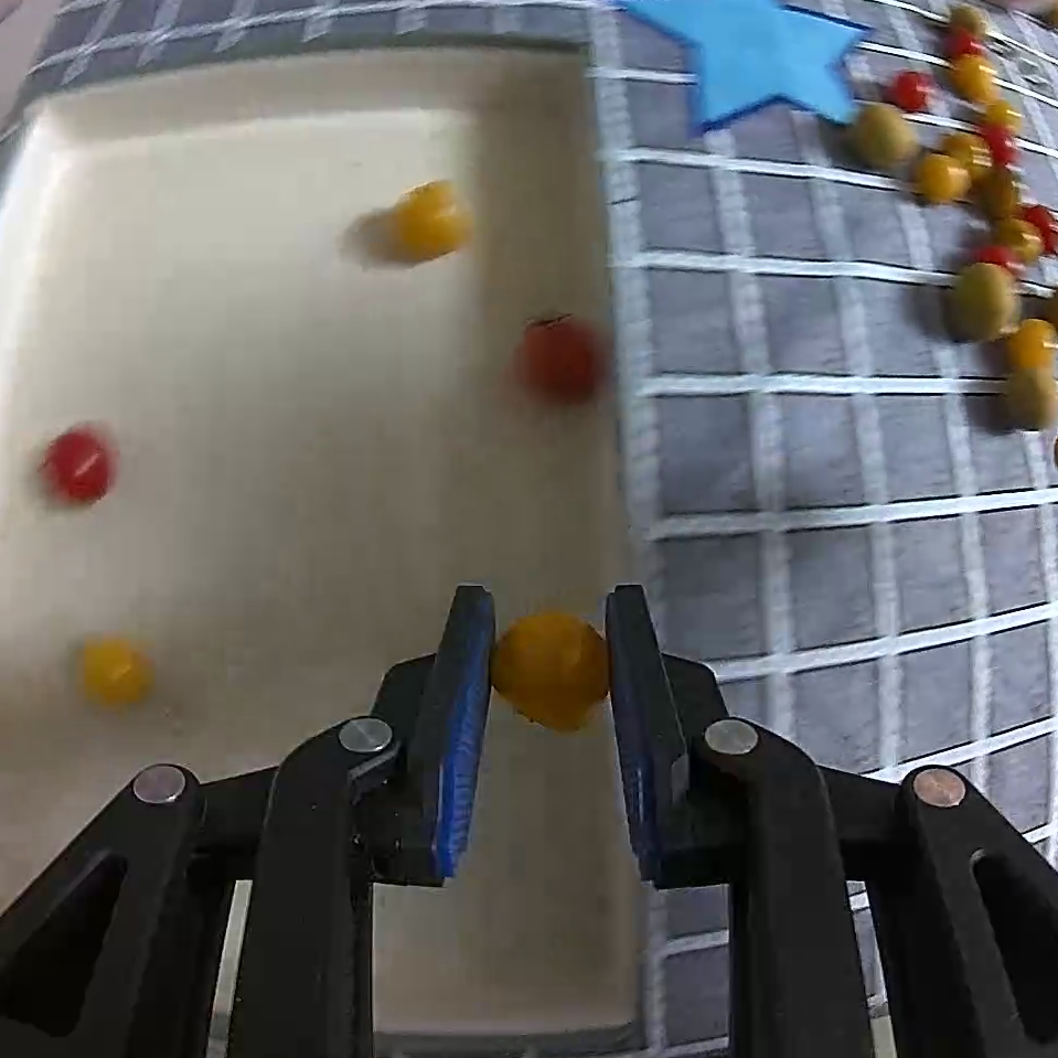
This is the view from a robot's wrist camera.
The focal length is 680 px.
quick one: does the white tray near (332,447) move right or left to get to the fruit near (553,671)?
right

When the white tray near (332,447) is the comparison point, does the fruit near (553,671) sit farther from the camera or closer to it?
closer

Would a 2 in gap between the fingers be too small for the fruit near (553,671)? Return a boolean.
false

